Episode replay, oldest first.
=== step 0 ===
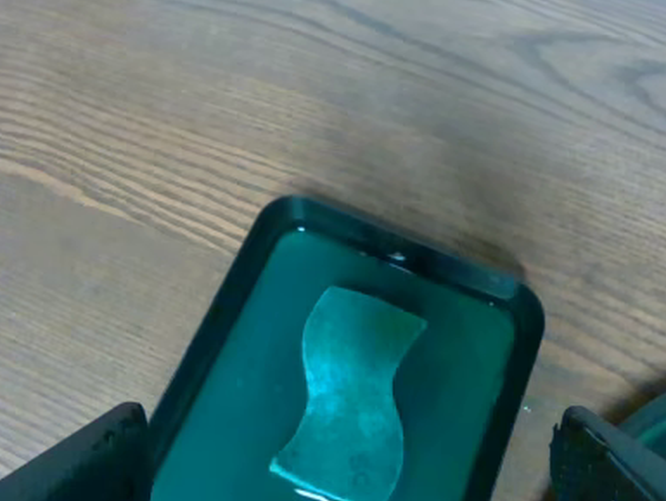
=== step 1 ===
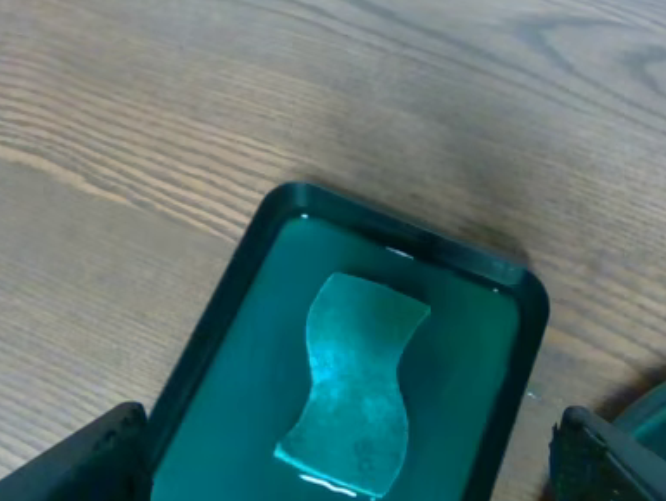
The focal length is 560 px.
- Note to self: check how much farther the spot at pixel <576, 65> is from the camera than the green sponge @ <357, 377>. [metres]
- ~0.105 metres
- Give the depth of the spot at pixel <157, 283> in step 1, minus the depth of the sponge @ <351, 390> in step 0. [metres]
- 0.057 metres
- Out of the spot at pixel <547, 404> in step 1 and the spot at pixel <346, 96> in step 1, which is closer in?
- the spot at pixel <547, 404> in step 1
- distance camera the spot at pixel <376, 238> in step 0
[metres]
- ~0.370 metres
